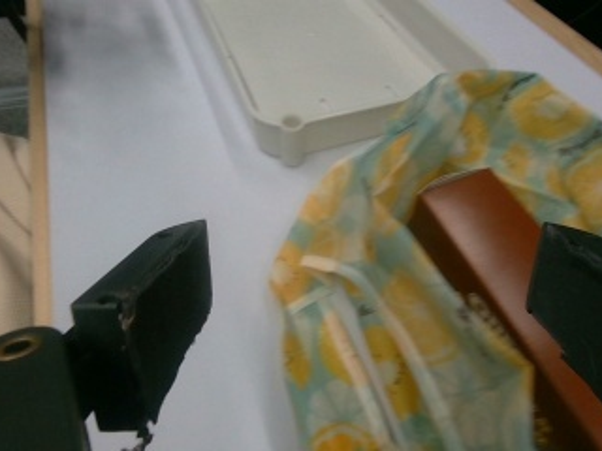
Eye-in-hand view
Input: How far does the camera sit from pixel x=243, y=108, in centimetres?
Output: Roughly 33 cm.
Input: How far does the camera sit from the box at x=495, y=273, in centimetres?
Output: Roughly 19 cm.
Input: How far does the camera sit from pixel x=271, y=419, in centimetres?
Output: Roughly 20 cm.
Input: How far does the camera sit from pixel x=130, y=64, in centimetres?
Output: Roughly 37 cm.
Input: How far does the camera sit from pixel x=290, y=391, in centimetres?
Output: Roughly 21 cm.
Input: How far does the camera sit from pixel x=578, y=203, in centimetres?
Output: Roughly 24 cm.
